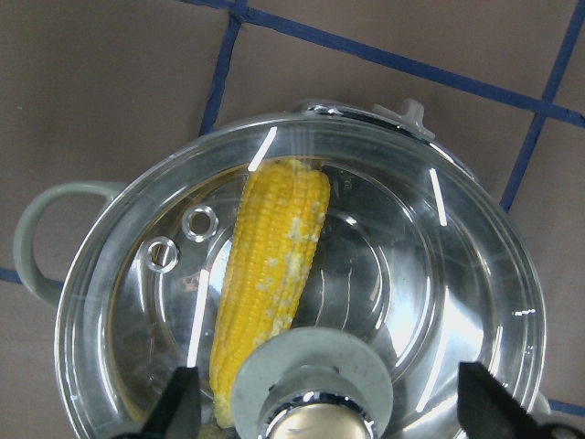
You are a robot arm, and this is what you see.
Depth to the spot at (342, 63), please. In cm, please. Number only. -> 30.7
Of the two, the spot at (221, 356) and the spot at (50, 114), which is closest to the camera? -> spot at (221, 356)
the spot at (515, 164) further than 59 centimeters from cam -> No.
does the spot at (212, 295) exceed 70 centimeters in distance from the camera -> No.
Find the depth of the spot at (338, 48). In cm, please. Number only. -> 30.5
